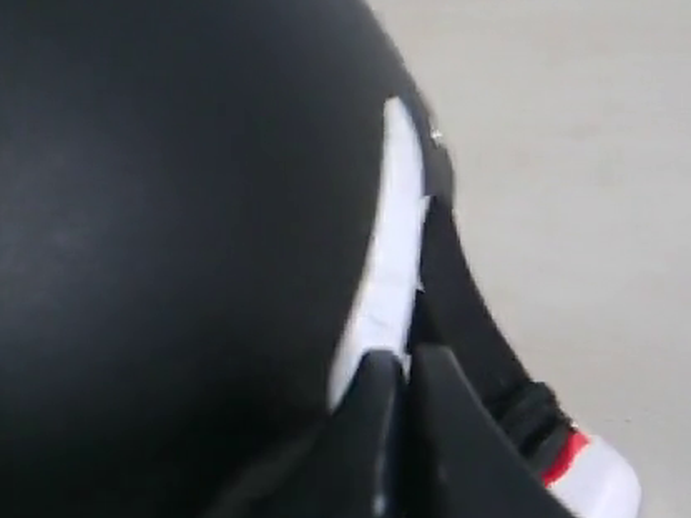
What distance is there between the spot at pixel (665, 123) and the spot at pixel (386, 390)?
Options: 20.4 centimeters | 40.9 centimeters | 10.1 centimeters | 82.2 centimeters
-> 40.9 centimeters
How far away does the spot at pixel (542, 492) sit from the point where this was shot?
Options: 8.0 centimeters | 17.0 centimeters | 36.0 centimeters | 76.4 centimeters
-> 8.0 centimeters
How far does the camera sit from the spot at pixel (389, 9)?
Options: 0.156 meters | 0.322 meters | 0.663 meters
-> 0.663 meters
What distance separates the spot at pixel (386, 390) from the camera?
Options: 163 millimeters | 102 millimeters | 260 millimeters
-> 102 millimeters
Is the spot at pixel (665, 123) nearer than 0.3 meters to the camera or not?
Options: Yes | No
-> No
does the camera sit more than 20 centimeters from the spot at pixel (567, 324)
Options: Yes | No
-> Yes
